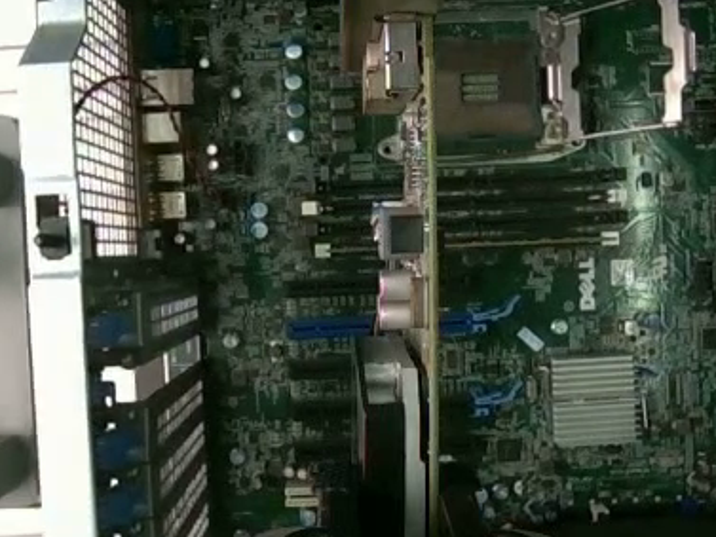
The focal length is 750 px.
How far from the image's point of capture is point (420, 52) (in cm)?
15.1

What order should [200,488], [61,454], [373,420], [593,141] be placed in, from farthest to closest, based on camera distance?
[593,141] > [200,488] > [61,454] > [373,420]

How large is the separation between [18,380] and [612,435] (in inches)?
12.18

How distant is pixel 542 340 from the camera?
377mm

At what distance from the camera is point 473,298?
1.234 ft

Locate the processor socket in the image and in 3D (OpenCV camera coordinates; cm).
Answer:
(504, 82), at (7.3, -9.3, 37.1)

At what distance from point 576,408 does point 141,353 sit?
0.218 metres

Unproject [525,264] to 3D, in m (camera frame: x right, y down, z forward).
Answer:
(0.084, -0.002, 0.376)

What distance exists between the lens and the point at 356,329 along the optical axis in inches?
14.67

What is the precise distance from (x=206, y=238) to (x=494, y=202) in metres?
0.145

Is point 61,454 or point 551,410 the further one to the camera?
point 551,410

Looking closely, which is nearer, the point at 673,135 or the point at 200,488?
the point at 200,488

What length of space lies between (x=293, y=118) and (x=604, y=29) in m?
0.163

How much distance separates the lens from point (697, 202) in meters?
0.376

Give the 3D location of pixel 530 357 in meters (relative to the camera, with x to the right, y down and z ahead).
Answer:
(0.087, 0.045, 0.377)

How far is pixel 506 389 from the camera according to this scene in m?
0.374

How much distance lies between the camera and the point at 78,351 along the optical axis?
227mm

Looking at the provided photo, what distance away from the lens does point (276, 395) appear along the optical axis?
0.378 metres
